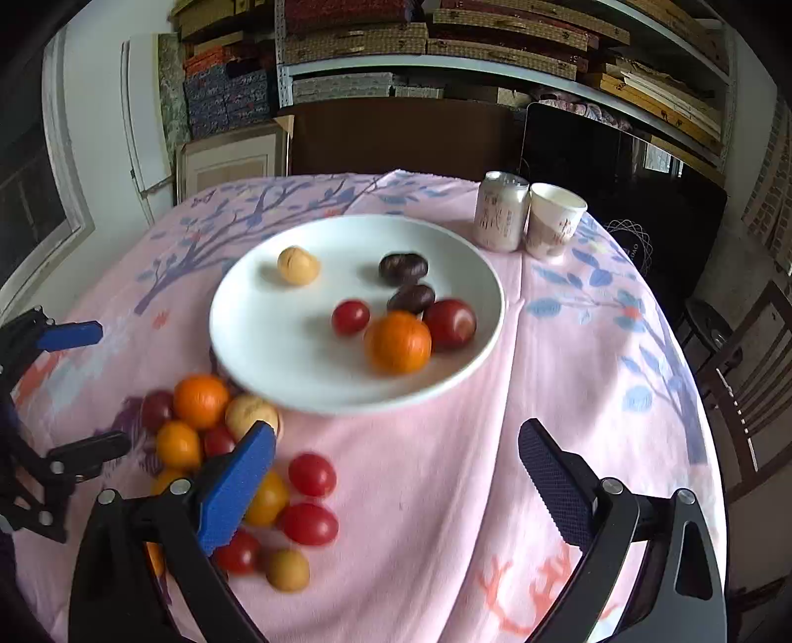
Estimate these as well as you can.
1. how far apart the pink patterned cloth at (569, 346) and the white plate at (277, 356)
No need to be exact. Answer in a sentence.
As the crow flies, the pink patterned cloth at (569, 346) to the white plate at (277, 356) is 25 cm.
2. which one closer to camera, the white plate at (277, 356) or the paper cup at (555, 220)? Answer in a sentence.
For the white plate at (277, 356) versus the paper cup at (555, 220), closer to the camera is the white plate.
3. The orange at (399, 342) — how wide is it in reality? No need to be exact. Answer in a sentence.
Side to side, the width of the orange at (399, 342) is about 4 cm.
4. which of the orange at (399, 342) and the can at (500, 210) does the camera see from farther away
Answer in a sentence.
Depth comparison of the orange at (399, 342) and the can at (500, 210): the farther is the can.
